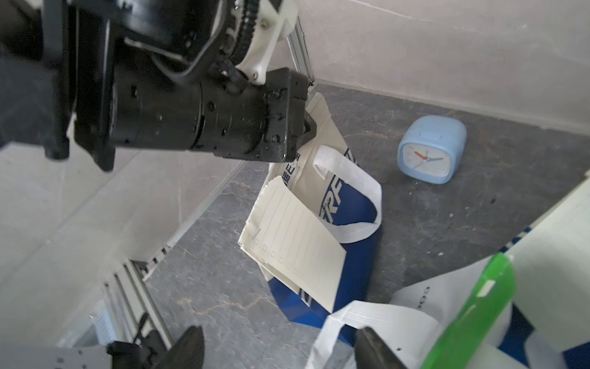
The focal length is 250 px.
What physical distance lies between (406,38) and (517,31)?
0.595ft

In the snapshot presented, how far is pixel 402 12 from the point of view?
51.6 cm

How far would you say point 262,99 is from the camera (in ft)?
0.635

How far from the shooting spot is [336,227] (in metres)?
0.305

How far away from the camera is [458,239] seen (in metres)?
0.397

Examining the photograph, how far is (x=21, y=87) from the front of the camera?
0.099 m

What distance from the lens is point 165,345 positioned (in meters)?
0.447

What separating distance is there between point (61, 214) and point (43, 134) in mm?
518

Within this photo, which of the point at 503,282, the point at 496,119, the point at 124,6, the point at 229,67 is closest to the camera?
the point at 124,6

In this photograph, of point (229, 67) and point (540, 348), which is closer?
point (229, 67)

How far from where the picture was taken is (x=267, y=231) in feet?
0.708

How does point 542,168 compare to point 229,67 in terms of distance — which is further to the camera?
point 542,168

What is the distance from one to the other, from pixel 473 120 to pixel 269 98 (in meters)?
0.495

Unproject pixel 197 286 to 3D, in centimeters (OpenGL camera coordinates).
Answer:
(-20.8, -20.2, -50.3)

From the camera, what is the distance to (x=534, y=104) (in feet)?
1.560

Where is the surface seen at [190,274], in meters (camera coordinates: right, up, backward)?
(-0.235, -0.186, -0.527)

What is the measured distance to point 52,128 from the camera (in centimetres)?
11.2

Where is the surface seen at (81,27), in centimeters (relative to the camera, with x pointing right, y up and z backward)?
(-9.5, 6.5, -10.7)

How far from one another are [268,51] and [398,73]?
515 millimetres

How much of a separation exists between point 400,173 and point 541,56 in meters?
0.263

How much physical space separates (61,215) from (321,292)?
553mm

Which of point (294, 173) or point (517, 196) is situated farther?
point (517, 196)

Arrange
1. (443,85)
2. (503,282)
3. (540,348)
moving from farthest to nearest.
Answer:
(443,85), (540,348), (503,282)
